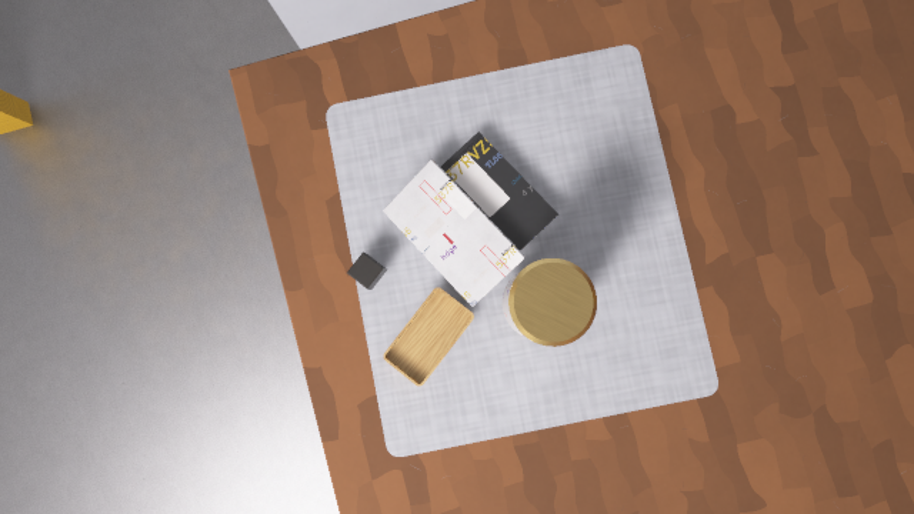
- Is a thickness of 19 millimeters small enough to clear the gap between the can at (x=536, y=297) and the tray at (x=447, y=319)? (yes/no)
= yes
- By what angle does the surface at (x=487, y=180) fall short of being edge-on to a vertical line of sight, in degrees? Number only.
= 90
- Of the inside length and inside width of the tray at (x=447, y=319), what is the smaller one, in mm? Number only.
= 46
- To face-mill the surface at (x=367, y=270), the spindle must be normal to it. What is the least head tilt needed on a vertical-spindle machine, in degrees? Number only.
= 1
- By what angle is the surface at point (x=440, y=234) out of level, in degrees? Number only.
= 17
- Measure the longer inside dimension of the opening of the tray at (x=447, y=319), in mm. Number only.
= 87
